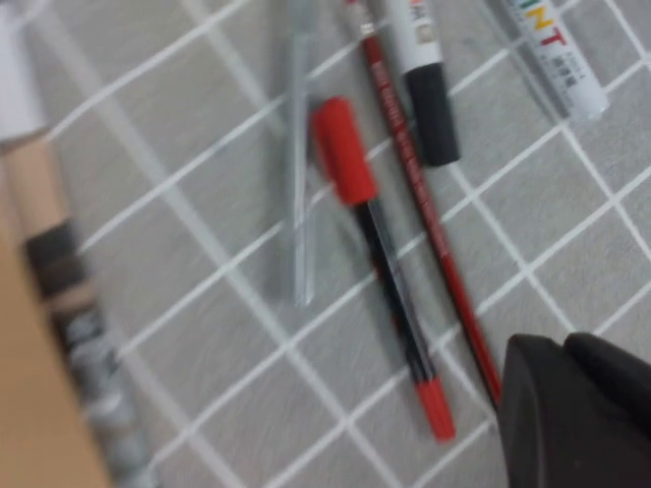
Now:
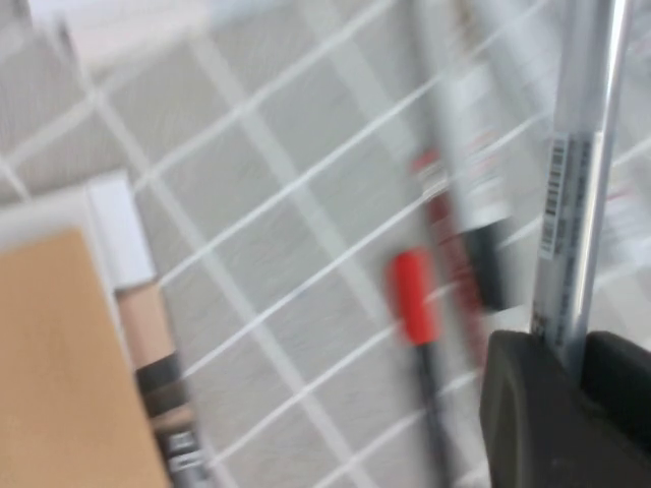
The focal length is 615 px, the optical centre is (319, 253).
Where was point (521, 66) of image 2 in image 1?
out of view
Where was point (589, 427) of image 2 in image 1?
on the gripper
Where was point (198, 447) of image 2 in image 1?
[105, 334]
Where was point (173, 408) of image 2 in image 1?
[71, 286]
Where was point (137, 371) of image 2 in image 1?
[27, 244]
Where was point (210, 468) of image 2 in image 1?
[120, 358]
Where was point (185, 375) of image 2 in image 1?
[84, 247]
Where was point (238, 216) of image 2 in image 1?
[141, 54]
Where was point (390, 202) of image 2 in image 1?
[321, 41]
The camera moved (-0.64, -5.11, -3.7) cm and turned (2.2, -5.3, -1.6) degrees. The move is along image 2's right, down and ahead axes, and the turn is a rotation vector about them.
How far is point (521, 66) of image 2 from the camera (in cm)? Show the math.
Match in image 1: out of view, so can't triangulate
Depth by eye ≈ 27.7 cm
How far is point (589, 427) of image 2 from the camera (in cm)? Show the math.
Match in image 1: it moves with the camera, so can't triangulate
Depth by eye ≈ 8.2 cm
